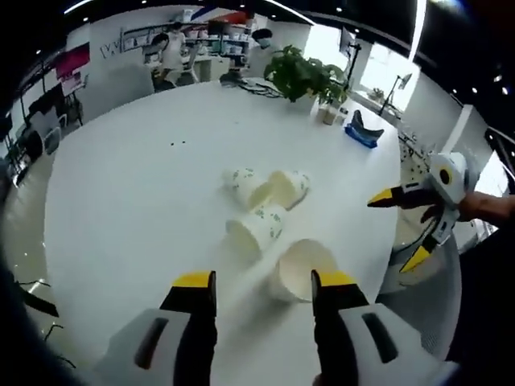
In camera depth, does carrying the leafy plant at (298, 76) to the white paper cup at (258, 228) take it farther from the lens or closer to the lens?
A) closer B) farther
A) closer

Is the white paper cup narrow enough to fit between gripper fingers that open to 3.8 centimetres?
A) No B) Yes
A) No

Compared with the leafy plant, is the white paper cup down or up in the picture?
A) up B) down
B) down

